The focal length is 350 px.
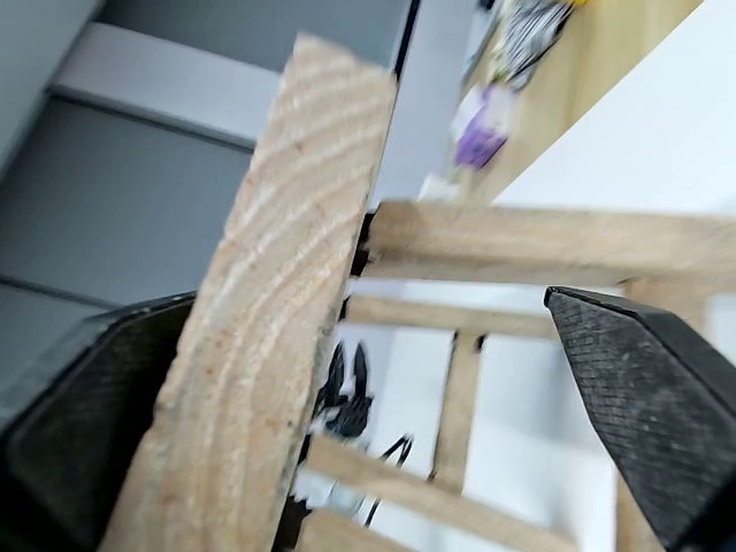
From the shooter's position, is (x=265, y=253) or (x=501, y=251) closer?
(x=265, y=253)

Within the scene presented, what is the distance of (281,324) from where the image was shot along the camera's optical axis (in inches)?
2.66

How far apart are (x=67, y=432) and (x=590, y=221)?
0.416 feet

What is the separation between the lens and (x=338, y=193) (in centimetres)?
7.8

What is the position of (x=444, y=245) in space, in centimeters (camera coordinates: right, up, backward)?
(2.0, 1.3, -10.0)

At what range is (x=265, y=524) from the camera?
0.060 metres

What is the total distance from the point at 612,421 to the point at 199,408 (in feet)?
0.260

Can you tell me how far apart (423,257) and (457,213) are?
0.62 inches

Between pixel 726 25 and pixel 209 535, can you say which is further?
pixel 726 25

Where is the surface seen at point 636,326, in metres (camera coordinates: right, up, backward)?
(0.049, -0.007, -0.065)

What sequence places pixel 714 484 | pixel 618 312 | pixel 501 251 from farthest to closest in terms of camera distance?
pixel 501 251 → pixel 618 312 → pixel 714 484

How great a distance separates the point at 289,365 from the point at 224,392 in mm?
12

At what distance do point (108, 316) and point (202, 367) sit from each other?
20 millimetres

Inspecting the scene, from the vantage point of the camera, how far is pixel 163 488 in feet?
0.193

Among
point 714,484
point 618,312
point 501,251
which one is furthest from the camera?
point 501,251

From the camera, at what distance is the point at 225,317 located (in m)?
0.066

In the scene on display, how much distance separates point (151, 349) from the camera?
6.6cm

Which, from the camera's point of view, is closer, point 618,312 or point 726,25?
point 618,312

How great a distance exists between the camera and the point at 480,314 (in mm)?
220

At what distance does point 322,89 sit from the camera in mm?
83

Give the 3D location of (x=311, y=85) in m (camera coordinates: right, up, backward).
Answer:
(-0.015, 0.048, -0.083)

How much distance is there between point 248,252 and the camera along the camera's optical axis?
0.229 ft
